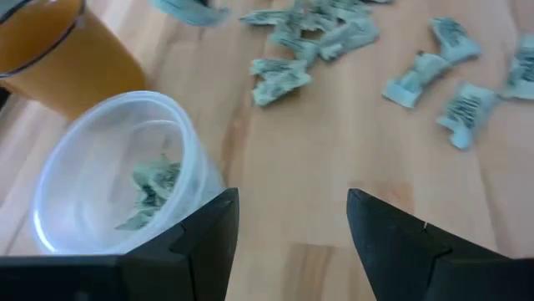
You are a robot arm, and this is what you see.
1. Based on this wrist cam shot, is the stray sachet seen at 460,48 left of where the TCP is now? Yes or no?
No
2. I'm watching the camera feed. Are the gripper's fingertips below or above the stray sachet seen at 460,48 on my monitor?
Below
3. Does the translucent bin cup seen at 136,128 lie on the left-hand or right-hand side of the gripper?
left
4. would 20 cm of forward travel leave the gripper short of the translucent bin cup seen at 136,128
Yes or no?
No
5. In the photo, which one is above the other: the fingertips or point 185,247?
The fingertips
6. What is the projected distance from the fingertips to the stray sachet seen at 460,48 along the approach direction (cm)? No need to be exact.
14
